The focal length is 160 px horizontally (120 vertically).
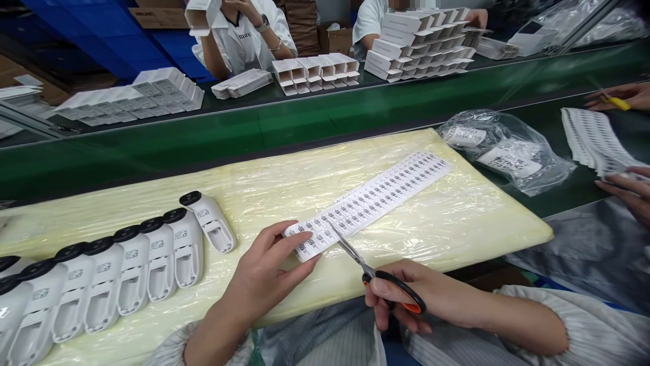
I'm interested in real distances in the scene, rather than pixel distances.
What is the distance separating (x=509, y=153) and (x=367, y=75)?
68.6cm

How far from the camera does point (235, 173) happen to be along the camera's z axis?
1.118 feet

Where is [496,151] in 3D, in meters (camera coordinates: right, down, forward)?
(0.351, -0.079, 0.331)

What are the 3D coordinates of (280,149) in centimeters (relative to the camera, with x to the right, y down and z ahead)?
(-13.2, -10.7, 42.0)

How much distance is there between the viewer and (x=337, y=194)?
0.306 m

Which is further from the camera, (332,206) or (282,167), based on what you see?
(282,167)

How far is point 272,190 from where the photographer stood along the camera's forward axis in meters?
0.317

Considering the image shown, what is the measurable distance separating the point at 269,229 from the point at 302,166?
0.631 ft

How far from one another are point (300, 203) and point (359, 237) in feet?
0.426

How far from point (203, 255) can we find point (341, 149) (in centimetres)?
36.6

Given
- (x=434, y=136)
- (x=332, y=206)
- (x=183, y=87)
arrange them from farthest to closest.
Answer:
(x=183, y=87), (x=434, y=136), (x=332, y=206)

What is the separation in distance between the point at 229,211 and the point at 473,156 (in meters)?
0.556

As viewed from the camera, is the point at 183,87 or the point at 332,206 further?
the point at 183,87

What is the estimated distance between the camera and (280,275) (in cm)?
18.8

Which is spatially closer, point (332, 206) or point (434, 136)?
point (332, 206)

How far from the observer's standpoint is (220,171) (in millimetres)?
348

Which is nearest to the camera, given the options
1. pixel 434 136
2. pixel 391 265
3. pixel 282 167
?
pixel 391 265

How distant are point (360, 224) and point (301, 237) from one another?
10.0cm

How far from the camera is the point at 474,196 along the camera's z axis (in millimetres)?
293

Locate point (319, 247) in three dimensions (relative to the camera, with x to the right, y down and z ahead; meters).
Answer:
(-0.014, 0.119, 0.211)

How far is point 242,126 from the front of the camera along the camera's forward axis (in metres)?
0.466

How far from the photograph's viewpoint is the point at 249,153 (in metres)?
0.402

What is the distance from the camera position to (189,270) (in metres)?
0.236
